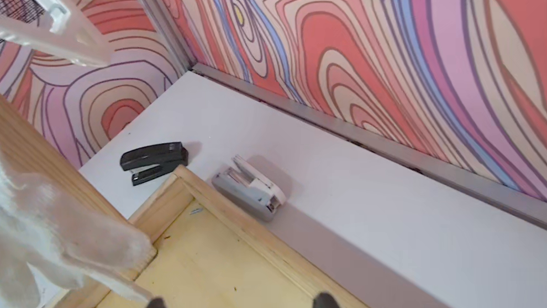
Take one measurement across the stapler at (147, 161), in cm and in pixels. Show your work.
Actual span ≈ 9.7 cm
Edge pixels: (126, 170), (184, 148)
Span in the image = sqrt((184 - 126)^2 + (170 - 148)^2) = 62 px
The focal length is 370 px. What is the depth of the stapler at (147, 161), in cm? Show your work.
Distance from the camera = focal length * actual span / span in the image = 370 * 9.7 / 62 = 57.9 cm
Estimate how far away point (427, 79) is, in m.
0.386
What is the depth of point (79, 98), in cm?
75.2
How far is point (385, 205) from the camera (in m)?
0.409
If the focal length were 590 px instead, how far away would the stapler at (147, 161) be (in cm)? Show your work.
Distance from the camera = focal length * actual span / span in the image = 590 * 9.7 / 62 = 92.3 cm
